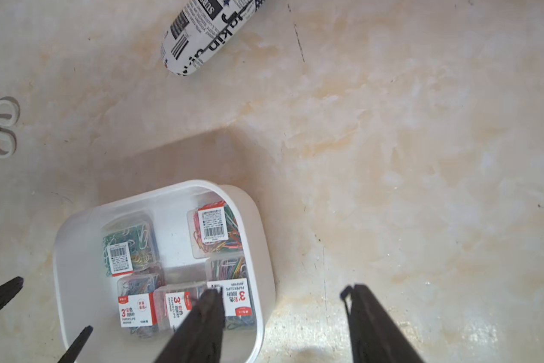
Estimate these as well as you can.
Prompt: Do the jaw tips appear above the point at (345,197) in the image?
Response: no

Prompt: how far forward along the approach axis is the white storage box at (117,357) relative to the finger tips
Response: 12.8 centimeters

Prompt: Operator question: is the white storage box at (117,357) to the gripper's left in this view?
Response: yes

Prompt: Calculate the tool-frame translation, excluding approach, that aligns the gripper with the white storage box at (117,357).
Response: left 18.7 centimeters, down 25.5 centimeters

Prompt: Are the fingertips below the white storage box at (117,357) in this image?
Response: no

